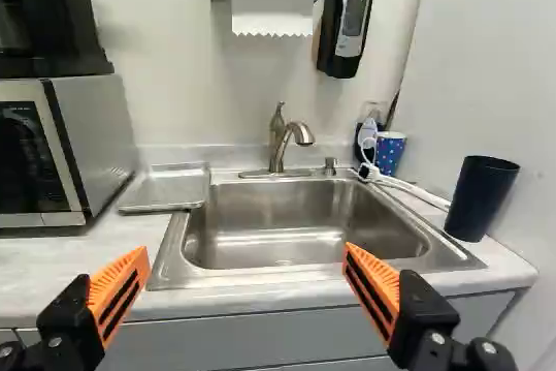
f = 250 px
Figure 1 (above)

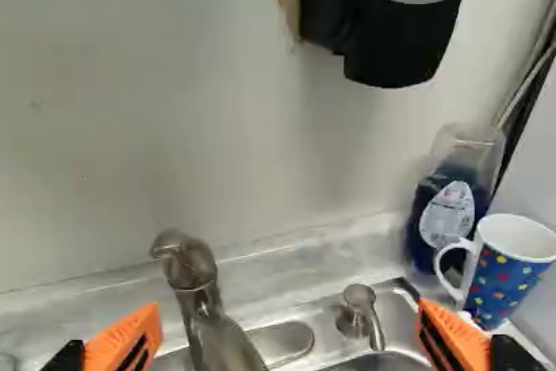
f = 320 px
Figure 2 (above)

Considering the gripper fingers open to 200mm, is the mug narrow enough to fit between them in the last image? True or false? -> True.
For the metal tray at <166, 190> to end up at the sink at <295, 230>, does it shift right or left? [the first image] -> right
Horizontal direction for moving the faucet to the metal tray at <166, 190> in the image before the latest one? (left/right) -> left
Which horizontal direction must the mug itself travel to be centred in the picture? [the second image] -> left
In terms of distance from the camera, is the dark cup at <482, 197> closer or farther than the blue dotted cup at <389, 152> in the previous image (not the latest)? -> closer
